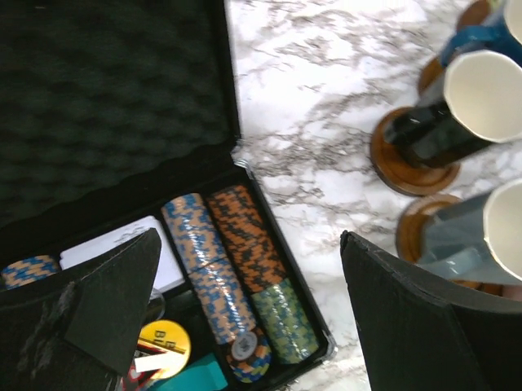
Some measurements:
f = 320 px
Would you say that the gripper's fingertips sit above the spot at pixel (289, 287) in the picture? Yes.
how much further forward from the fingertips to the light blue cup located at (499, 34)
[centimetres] Looks like 21.6 centimetres.
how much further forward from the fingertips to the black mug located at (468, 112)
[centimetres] Looks like 14.3 centimetres.
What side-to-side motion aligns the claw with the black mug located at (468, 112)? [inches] About 7.0 inches to the right.
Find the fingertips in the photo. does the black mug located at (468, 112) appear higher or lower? In the photo, the black mug located at (468, 112) appears higher than the fingertips.
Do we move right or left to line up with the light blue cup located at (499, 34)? The light blue cup located at (499, 34)? right.
